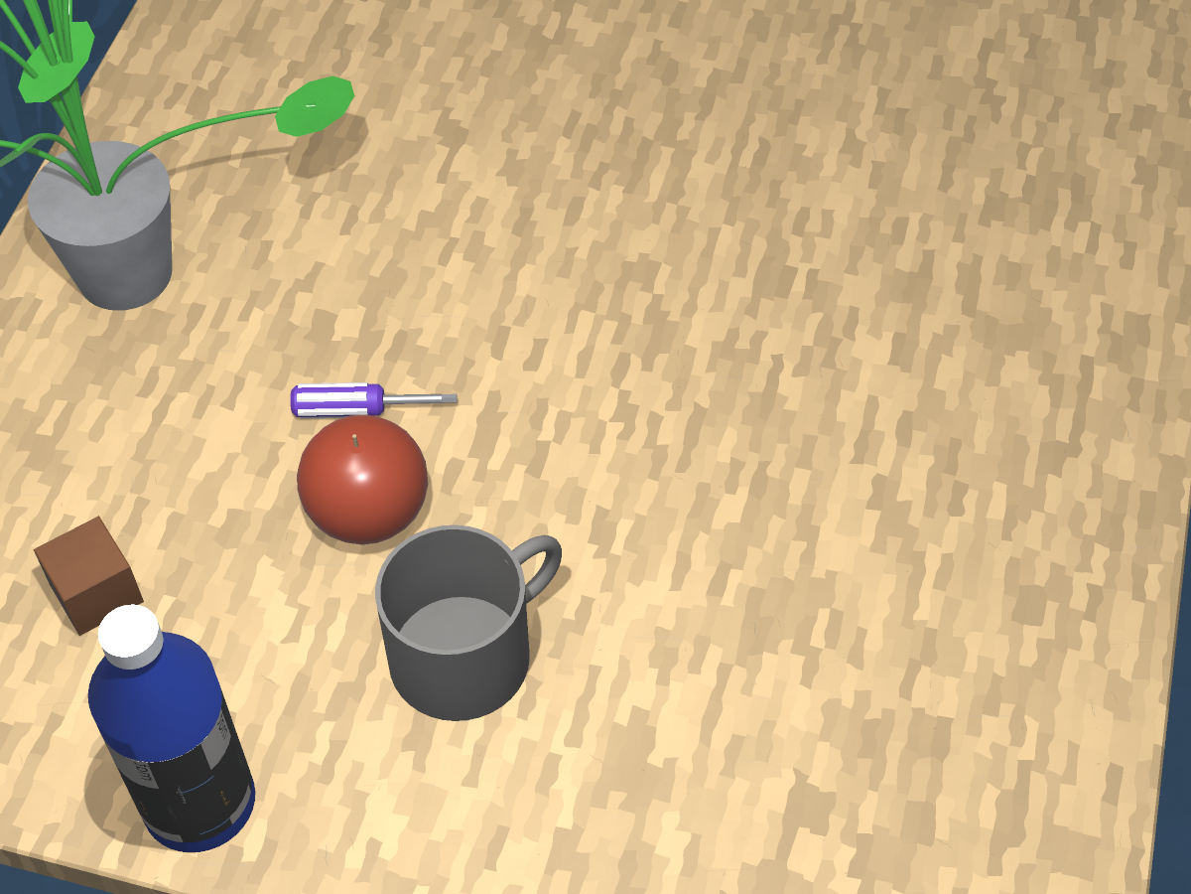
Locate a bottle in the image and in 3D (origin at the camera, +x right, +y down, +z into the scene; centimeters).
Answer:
(170, 732), at (-22.0, 14.8, 99.3)

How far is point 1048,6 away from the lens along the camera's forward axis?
1.507 m

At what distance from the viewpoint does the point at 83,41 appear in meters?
1.195

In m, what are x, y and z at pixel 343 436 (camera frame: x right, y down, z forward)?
(-0.155, -0.006, 1.184)

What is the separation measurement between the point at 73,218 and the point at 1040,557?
669mm

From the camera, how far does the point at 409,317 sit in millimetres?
1333

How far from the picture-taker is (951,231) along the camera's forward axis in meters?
1.375

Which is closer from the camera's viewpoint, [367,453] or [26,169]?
[367,453]

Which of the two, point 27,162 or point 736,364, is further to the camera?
point 27,162

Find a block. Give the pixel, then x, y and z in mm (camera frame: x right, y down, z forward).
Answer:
[88,574], at (-307, 77, 1164)

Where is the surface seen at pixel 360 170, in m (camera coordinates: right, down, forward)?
(-0.173, -0.203, 1.411)

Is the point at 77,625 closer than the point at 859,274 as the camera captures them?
Yes

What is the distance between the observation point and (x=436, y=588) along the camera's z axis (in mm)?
1186

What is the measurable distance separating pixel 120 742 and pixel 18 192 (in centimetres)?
140.3

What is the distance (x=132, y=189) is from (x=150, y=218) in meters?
0.030

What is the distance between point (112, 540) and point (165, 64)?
462 mm

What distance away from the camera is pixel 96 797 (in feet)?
3.703

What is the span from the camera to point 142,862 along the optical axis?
3.627ft

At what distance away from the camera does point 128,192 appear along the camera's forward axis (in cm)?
128.6
